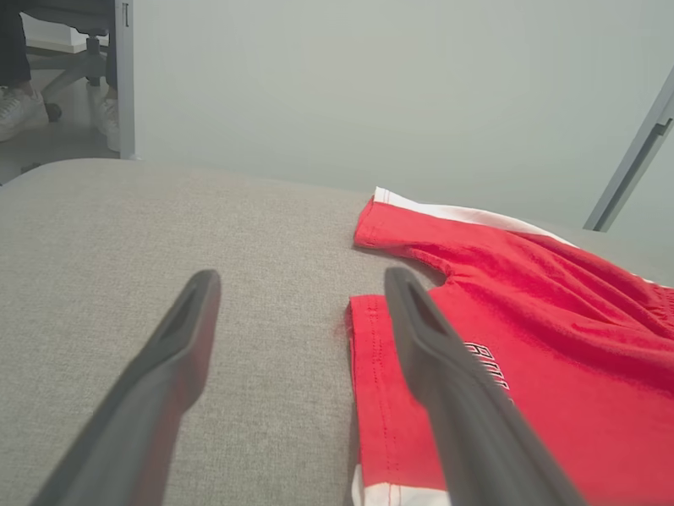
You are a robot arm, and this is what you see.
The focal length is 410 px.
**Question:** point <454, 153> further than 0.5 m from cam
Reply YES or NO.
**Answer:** YES.

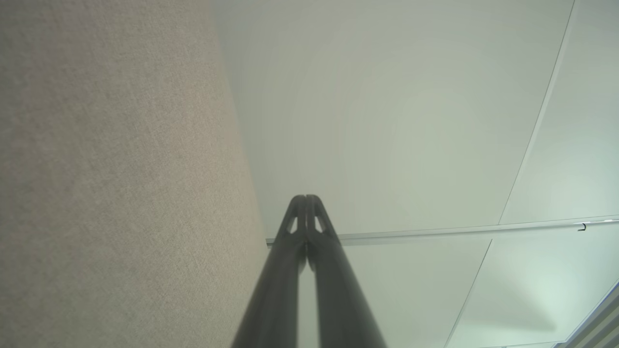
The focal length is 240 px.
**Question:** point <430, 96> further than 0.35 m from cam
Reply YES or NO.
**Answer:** YES.

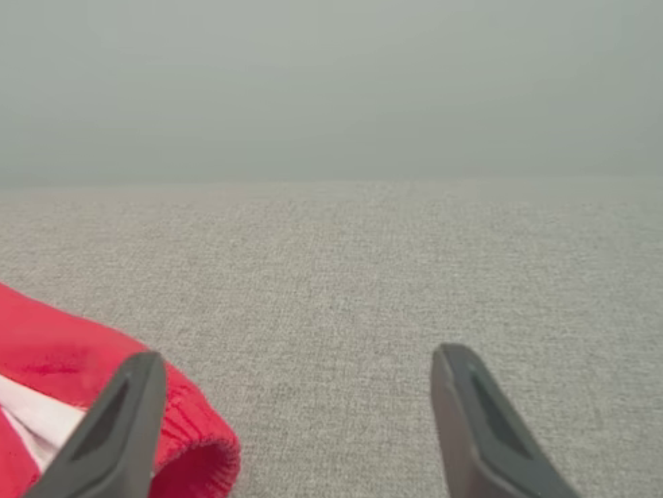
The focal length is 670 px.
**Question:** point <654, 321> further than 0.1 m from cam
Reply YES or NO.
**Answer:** YES.

